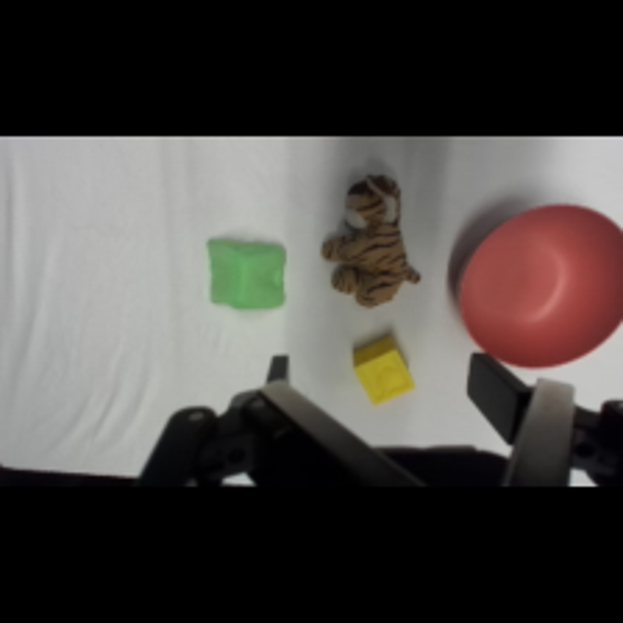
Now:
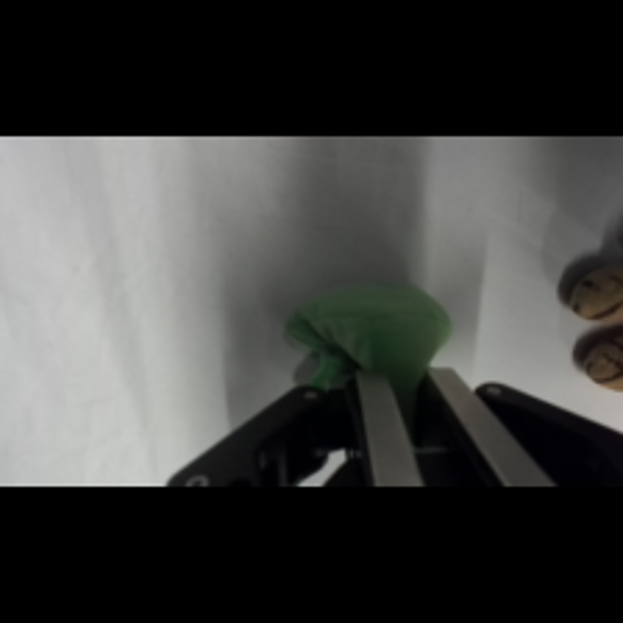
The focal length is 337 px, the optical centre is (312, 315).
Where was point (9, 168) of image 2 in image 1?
[108, 183]
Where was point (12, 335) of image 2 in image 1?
[100, 249]
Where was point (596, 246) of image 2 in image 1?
[333, 229]
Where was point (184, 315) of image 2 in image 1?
[169, 246]
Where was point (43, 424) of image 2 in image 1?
[108, 290]
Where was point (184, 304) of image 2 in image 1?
[169, 241]
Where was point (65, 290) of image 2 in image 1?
[123, 232]
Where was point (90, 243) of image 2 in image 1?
[135, 213]
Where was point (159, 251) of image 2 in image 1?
[161, 219]
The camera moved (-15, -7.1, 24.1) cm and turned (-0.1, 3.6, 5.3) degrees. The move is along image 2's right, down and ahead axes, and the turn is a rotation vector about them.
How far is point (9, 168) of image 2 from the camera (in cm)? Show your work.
Match in image 1: (108, 183)
Lens distortion: small
Corrected for the turn = (108, 183) rotated by (0.1, -3.6, -5.3) degrees = (66, 198)
Disparity in x = 66 - 9 = 57 px
Pixels from centre = 66 - 312 = -246 px
Depth = (focal length * move right - pixels from centre * move ahead) / disparity = (337 * (-15) - (-246) * 24.1) / 57 = (-5055 - (-5928.6)) / 57 = 873.6 / 57 = 15.3 cm
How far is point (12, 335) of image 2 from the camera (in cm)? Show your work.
Match in image 1: (100, 249)
Lens distortion: small
Corrected for the turn = (100, 249) rotated by (0.1, -3.6, -5.3) degrees = (64, 267)
Disparity in y = 267 - 335 = -68 px
Pixels from centre = 267 - 315 = -48 px
Depth = (focal length * move down - pixels from centre * move ahead) / disparity = (337 * (-7.1) - (-48) * 24.1) / (-68) = (-2392.7 - (-1156.8)) / (-68) = -1235.9 / (-68) = 18.2 cm
